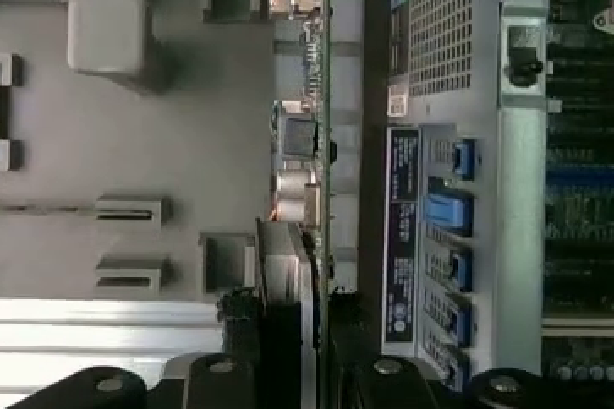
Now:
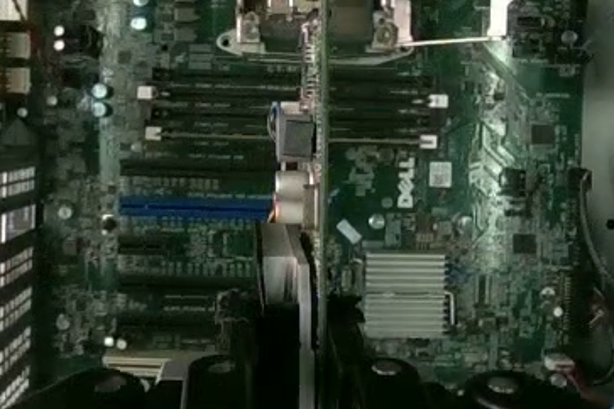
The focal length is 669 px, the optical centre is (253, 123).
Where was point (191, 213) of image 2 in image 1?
[567, 182]
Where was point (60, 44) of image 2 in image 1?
hidden
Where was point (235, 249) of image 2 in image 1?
[607, 216]
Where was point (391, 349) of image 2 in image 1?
out of view
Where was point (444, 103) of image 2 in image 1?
out of view
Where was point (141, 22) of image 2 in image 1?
hidden
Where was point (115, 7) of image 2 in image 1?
out of view
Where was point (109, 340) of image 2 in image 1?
hidden
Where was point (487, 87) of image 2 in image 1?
out of view
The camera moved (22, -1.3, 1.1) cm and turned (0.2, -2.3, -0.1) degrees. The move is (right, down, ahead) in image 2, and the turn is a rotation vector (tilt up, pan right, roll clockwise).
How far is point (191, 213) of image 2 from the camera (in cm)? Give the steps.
Match in image 1: (567, 182)
Lens distortion: small
With the camera's turn undone = (567, 182) rotated by (-0.2, 2.3, 0.1) degrees = (600, 186)
Disparity in x = 600 − 191 = 409 px
Pixels from centre = 600 − 253 = 347 px
Depth = (focal length × move right − pixels from centre × move ahead) ÷ disparity = (669 × 22 − 347 × 1.1) ÷ 409 = (14718 − 381.7) ÷ 409 = 14336.3 ÷ 409 = 35.1 cm
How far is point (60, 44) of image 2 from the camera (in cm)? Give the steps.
Match in image 1: hidden, so can't triangulate
Estimated depth ≈ 33.5 cm
